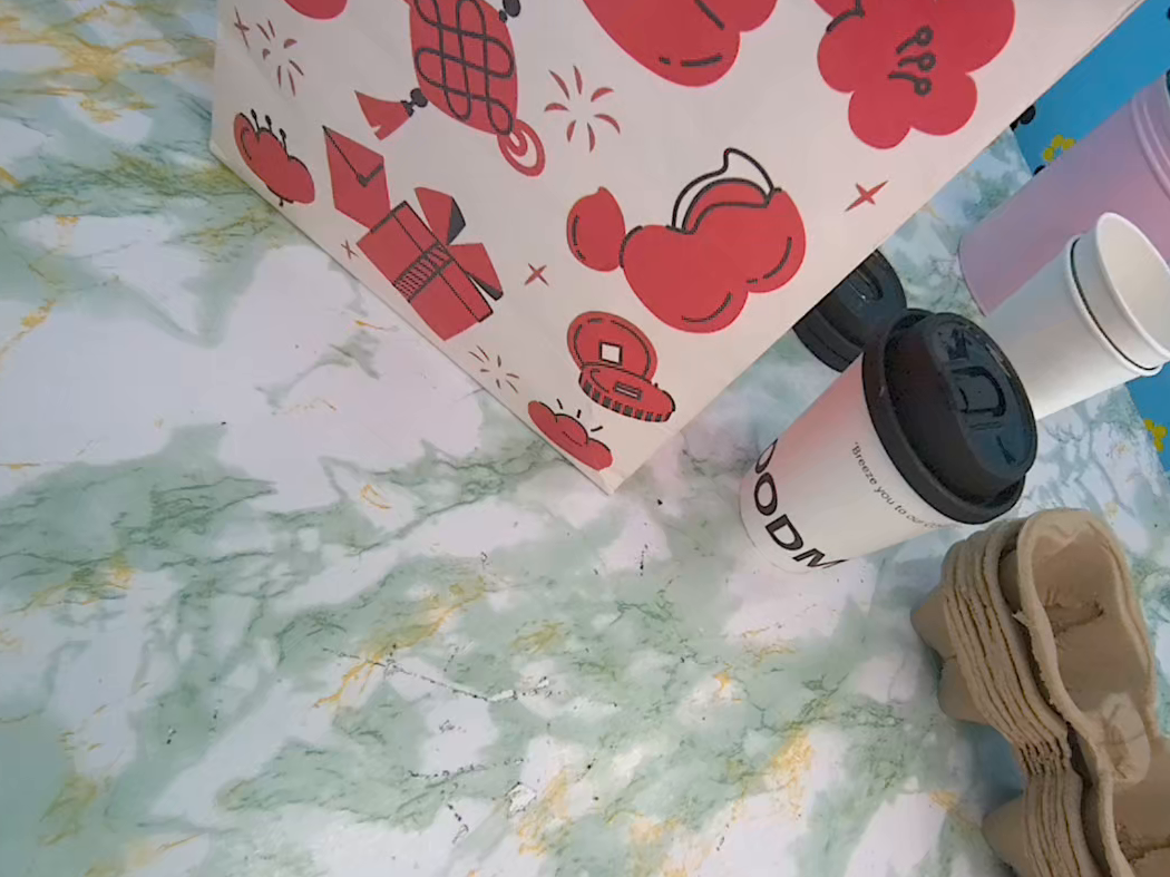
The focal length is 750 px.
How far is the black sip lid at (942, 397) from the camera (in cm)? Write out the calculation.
Physical size ≈ 8.4 cm
Edges: (898, 317), (1005, 511)
Apparent size = √((1005 - 898)² + (511 - 317)²) = 222 px
Depth = focal length · physical size / apparent size = 750 · 8.4 / 222 = 28.4 cm
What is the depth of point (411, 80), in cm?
23.1
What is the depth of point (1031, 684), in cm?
34.3
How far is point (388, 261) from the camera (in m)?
0.295
